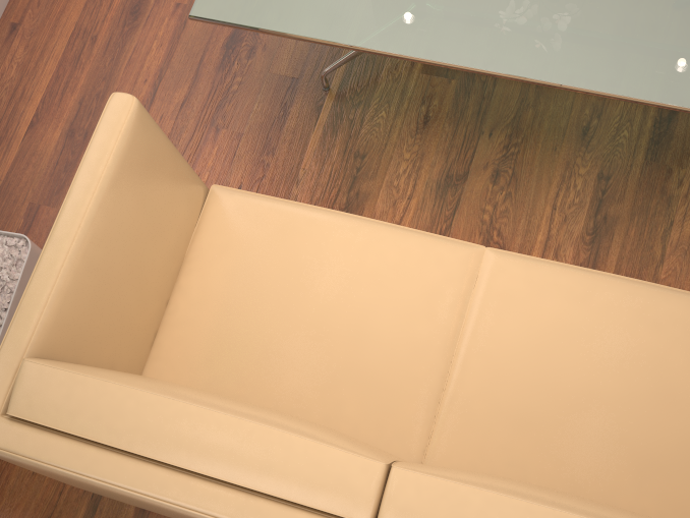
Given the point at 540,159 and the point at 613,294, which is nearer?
the point at 613,294

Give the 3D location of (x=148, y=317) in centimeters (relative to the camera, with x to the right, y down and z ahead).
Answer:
(-50, 15, 228)

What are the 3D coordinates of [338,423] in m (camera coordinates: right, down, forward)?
(-0.02, 0.40, 2.14)

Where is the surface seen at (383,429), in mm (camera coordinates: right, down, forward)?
(91, 408, 2117)

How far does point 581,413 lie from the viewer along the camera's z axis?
204 cm

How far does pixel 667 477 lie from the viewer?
6.42 feet

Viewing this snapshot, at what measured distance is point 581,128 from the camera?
2.81 metres

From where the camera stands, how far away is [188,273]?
7.75ft

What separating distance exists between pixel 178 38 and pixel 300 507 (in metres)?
2.00

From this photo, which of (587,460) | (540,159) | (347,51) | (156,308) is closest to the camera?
(587,460)

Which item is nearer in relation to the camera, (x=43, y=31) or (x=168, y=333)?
(x=168, y=333)

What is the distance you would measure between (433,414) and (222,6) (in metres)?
1.23

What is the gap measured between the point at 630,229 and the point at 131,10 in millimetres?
1872

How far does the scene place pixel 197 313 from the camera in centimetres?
231

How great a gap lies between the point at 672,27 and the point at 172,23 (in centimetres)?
172

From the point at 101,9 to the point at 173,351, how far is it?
5.11 ft

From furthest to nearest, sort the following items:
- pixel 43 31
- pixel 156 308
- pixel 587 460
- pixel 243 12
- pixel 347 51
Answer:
1. pixel 43 31
2. pixel 347 51
3. pixel 243 12
4. pixel 156 308
5. pixel 587 460

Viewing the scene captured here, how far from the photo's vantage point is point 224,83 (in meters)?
3.09

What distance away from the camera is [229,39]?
3.16 meters

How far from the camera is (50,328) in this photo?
1956 millimetres

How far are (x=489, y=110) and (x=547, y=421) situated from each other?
3.90 feet

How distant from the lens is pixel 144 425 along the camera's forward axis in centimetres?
176

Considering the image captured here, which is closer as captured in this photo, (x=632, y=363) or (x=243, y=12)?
(x=632, y=363)
